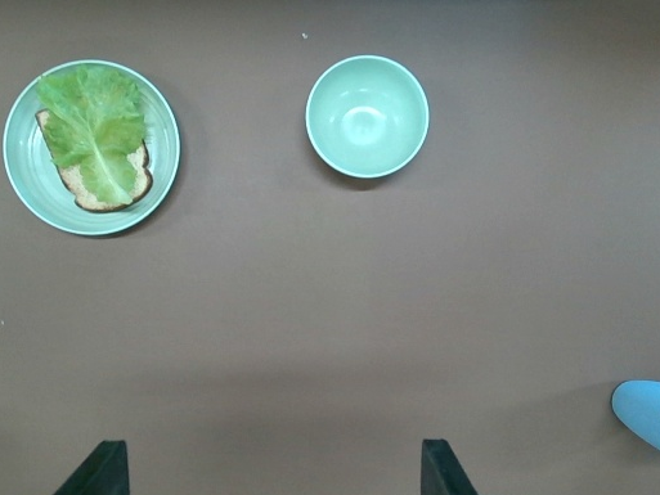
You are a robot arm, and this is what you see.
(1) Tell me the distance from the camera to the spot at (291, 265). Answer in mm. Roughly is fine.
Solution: Approximately 596 mm
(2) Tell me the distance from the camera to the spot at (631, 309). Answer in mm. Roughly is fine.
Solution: Approximately 626 mm
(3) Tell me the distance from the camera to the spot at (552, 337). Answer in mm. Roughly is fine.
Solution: Approximately 617 mm
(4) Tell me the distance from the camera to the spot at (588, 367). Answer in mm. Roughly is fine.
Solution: Approximately 620 mm
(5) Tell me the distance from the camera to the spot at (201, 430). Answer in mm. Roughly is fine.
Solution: Approximately 583 mm
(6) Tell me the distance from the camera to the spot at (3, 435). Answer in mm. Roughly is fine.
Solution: Approximately 567 mm
